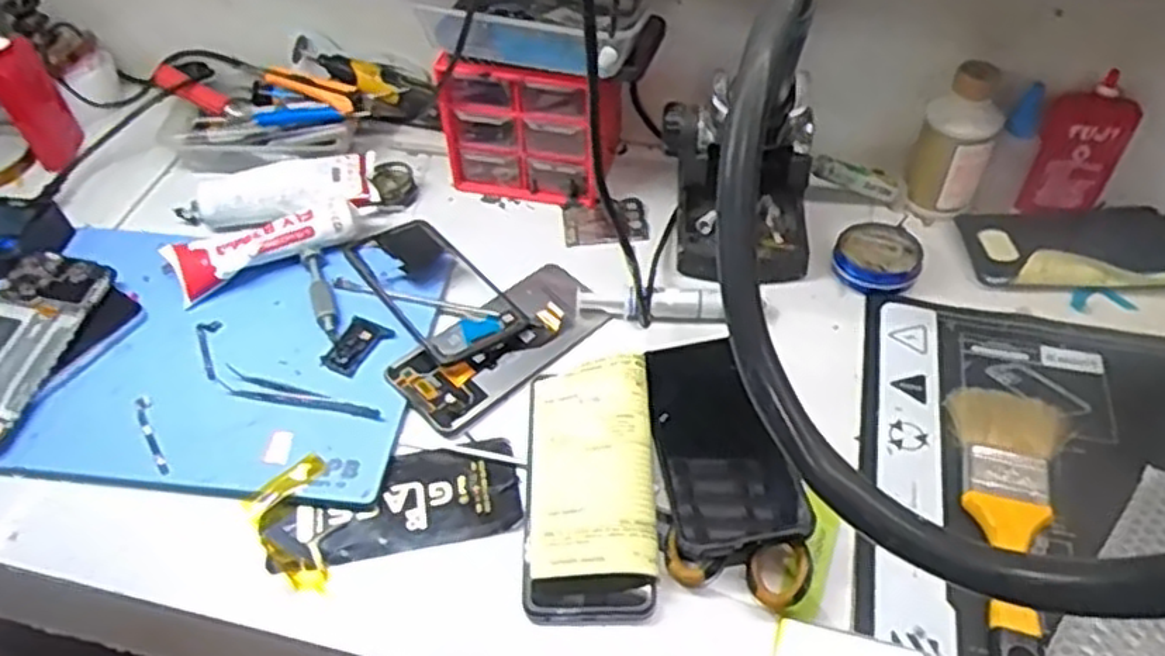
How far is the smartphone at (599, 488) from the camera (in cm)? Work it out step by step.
Opposite edges: (588, 360), (588, 624)
True size parallel to the image plane ≈ 16.0 cm
Size in pixels = 624 - 360 = 264 px
Focal length ≈ 860 px
Depth = focal length × true size / size in pixels = 860 × 16.0 / 264 = 52.1 cm
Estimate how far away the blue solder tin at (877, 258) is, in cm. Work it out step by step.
Opposite edges: (831, 258), (923, 258)
True size parallel to the image plane ≈ 6.8 cm
Size in pixels = 923 - 831 = 92 px
Depth = focal length × true size / size in pixels = 860 × 6.8 / 92 = 63.6 cm
